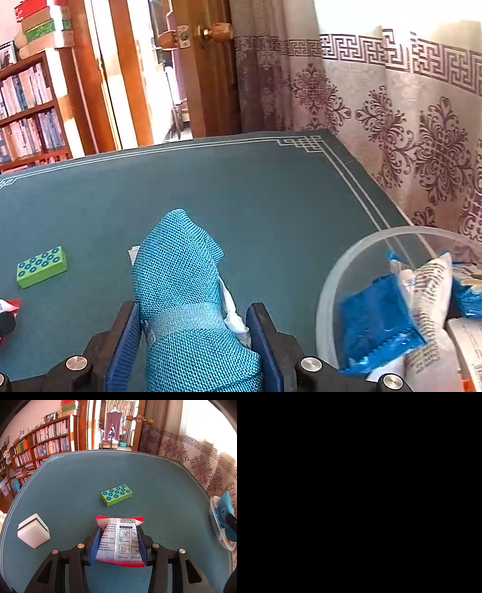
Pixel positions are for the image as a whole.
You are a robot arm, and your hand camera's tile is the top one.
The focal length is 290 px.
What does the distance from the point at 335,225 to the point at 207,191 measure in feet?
0.55

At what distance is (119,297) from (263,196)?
0.21 metres

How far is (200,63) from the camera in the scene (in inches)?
24.88

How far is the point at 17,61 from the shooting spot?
1072 millimetres

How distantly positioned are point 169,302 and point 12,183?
23.23 inches

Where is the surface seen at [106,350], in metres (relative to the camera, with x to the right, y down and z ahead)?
(-0.041, 0.048, 0.073)

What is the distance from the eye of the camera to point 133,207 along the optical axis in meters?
0.36

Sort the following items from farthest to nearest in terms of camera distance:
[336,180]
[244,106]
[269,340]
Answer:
1. [244,106]
2. [336,180]
3. [269,340]

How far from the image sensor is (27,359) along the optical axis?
0.529 ft

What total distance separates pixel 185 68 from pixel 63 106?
2.881ft

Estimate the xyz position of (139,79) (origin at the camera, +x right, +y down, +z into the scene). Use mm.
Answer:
(-846, -1054, 2278)

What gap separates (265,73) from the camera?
0.88 metres

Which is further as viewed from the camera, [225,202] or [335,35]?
[335,35]

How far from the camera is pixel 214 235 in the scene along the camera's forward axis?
30.1cm

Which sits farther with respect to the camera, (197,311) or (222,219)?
(222,219)

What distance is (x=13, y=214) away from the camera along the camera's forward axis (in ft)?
1.20

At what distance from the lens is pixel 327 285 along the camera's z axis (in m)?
0.19
